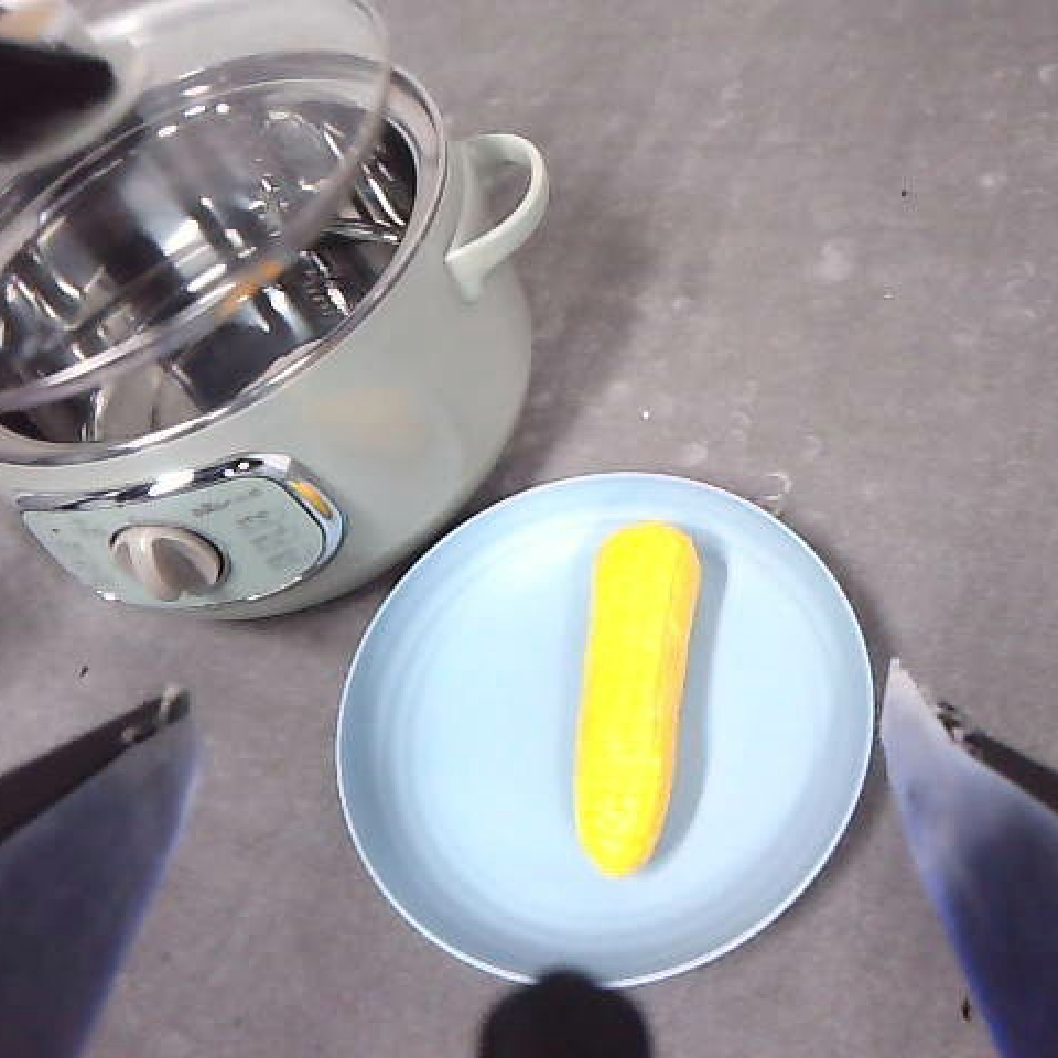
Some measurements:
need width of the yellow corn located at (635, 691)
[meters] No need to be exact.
0.03 m.
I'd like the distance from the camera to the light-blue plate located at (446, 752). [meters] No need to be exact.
0.39 m.
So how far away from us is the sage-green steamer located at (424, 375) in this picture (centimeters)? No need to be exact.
38 cm.
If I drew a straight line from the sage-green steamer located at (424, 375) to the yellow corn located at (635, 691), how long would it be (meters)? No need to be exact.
0.14 m.
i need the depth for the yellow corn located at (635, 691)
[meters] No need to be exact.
0.35 m.
